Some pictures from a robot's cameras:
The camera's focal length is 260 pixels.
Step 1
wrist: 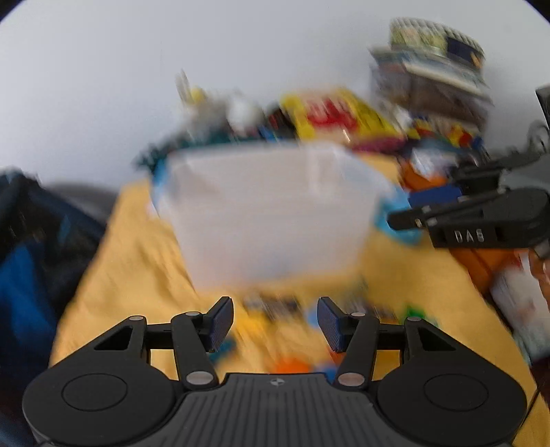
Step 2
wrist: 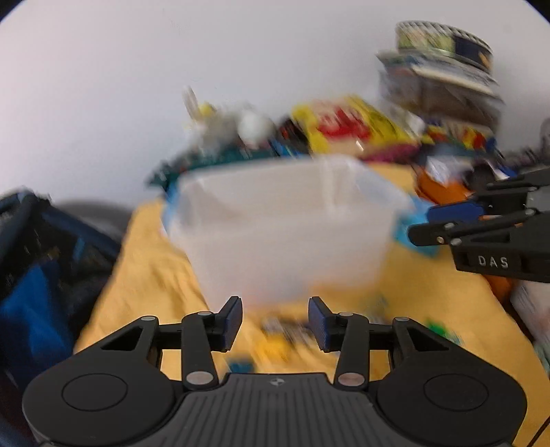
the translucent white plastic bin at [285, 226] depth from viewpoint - 23.8 cm
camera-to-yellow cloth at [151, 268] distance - 36.2 cm
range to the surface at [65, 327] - 39.8 cm
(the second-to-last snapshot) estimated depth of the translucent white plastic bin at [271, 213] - 26.3 cm
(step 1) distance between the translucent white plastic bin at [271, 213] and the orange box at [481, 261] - 36.4 cm
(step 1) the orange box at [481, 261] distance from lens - 32.8 cm
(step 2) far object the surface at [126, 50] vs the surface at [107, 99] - The surface at [107, 99]
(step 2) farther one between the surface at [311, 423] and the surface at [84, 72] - The surface at [84, 72]
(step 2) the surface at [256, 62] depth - 58.1 cm
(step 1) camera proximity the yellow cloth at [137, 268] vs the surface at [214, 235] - The surface at [214, 235]
